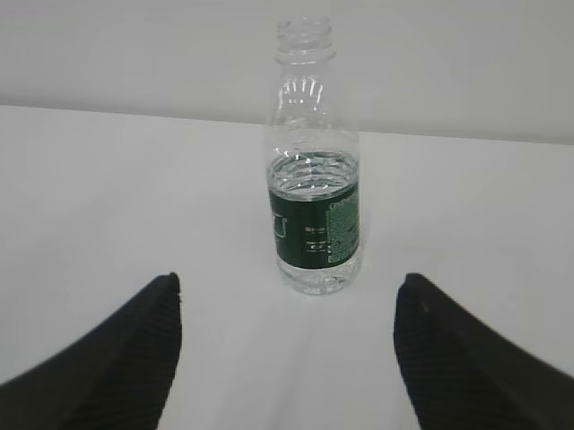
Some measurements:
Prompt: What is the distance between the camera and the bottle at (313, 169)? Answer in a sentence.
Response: The bottle at (313, 169) lies at roughly 25.9 centimeters from the camera.

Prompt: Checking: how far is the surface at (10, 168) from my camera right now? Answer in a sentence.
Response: In camera coordinates, the surface at (10, 168) has a depth of 49.8 centimeters.

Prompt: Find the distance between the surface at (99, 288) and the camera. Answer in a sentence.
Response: The camera is separated from the surface at (99, 288) by 32.6 centimeters.

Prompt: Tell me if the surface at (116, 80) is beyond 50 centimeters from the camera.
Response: Yep.

